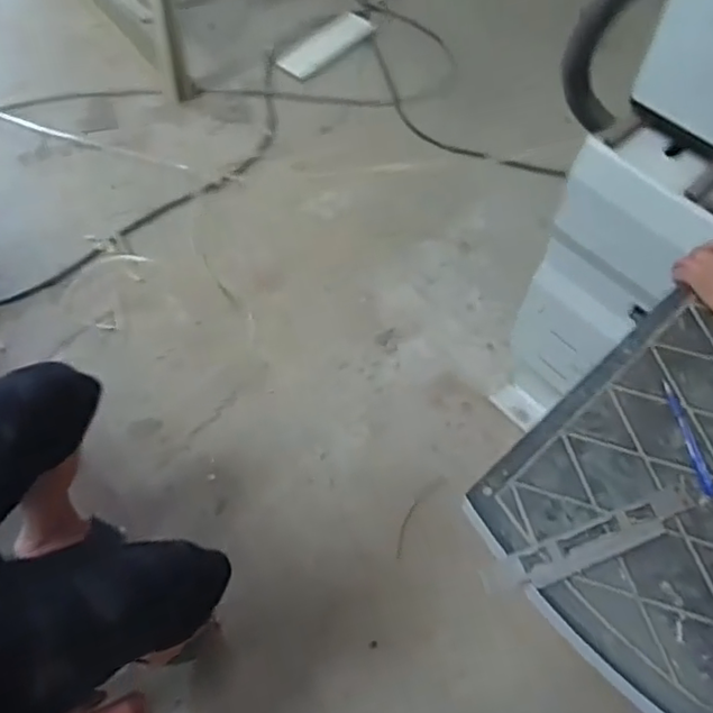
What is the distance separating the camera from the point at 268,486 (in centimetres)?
159.3

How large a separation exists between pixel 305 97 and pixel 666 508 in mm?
1991

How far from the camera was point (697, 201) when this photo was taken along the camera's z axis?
97.0 centimetres

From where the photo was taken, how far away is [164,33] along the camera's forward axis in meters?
2.105

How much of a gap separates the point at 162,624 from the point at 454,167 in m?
1.572

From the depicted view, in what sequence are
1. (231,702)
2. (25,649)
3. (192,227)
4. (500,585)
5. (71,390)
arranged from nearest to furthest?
(500,585) → (25,649) → (71,390) → (231,702) → (192,227)

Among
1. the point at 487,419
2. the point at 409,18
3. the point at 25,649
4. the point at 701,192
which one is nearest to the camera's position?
the point at 25,649

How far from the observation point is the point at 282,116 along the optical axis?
2.285 metres

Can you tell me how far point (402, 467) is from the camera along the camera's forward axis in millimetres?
1591

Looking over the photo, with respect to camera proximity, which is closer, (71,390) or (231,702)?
(71,390)

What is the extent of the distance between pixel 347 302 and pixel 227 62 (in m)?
1.170

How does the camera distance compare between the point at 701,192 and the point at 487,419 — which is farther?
the point at 487,419

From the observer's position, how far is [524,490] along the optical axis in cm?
76.4

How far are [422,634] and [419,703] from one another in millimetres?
130

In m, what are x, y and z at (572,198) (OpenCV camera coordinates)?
(0.380, -0.278, 1.174)

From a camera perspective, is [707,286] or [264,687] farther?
[264,687]

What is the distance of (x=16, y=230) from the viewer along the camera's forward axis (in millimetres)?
2011

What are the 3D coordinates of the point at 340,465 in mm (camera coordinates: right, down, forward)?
(-32, 252, 1606)

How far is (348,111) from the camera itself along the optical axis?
2.302 metres

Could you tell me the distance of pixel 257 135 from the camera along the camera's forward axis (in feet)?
7.080

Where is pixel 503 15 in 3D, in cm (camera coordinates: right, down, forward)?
(53.2, -122.6, 239.4)

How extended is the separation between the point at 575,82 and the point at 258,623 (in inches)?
50.11

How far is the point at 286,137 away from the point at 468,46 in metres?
0.779
